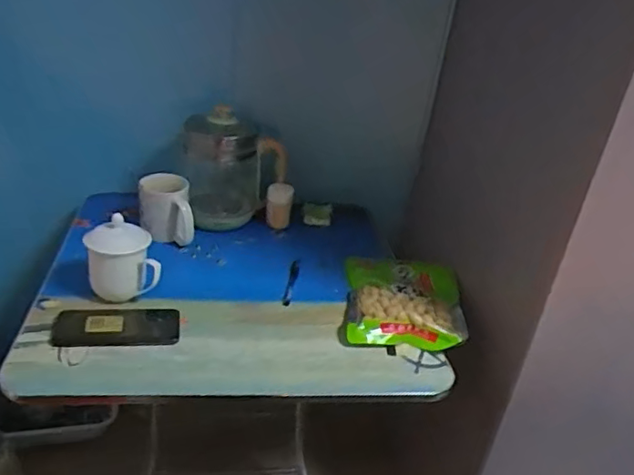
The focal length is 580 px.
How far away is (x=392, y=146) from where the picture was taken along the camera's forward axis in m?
1.136

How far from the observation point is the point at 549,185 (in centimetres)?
118.7

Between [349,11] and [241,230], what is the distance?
0.479 m

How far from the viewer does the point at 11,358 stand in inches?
27.70

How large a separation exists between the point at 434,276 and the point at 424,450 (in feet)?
1.163

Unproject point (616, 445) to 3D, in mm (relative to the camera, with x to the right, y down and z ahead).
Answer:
(443, 308, 860)

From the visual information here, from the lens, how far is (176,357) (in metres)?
0.750

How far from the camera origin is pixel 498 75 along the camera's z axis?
1.015m

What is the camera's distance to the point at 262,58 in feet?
2.703

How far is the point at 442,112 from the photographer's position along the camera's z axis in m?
1.094

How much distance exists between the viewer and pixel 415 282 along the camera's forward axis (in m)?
0.967

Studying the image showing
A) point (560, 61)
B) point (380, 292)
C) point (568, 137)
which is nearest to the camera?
point (380, 292)

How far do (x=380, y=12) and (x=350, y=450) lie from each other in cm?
81.9

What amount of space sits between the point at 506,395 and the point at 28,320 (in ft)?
2.316

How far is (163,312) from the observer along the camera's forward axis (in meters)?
0.815

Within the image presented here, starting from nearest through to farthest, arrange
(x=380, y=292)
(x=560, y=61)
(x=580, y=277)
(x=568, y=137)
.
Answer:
(x=580, y=277) < (x=380, y=292) < (x=560, y=61) < (x=568, y=137)

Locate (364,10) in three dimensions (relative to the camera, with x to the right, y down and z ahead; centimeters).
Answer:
(5.7, -27.3, 69.7)

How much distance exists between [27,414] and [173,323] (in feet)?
1.941

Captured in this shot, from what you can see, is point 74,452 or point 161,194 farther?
point 74,452

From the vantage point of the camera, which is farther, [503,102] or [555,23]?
[503,102]

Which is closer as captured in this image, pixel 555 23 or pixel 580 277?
pixel 580 277

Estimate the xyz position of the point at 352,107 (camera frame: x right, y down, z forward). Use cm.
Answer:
(6.0, -22.1, 98.6)

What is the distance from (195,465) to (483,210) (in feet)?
2.600
